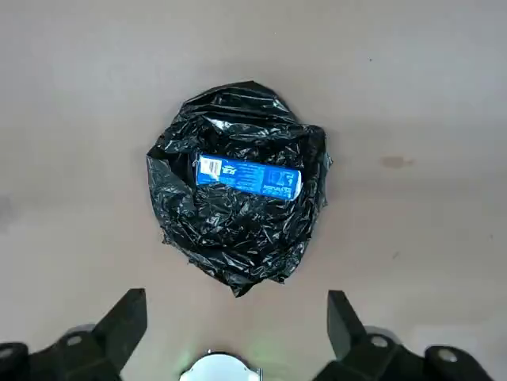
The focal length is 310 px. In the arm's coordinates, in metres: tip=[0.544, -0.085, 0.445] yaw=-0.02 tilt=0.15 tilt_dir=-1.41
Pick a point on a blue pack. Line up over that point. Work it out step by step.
Blue pack: pixel (248, 175)
Going straight down, the gripper lands at: (247, 163)
Error right in the picture ≈ 0.001 m
Error up in the picture ≈ -0.021 m
Picture right, in the arm's axes = (cos(yaw), sin(yaw)) = (cos(-0.02), sin(-0.02)) = (1.000, -0.020)
Picture up, in the arm's axes = (-sin(yaw), cos(yaw)) = (0.020, 1.000)
Move = error right * picture right + error up * picture up = 0.001 * (1.000, -0.020) + (-0.021) * (0.020, 1.000) = (0.001, -0.021) m
Goal = tip + move = (0.544, -0.085) + (0.001, -0.021) = (0.545, -0.106) m
Length of the move = sqrt(0.001^2 + (-0.021)^2) = 0.021 m
Lined up before the move (within 0.02 m)? 0.021 >= 0.02, so no
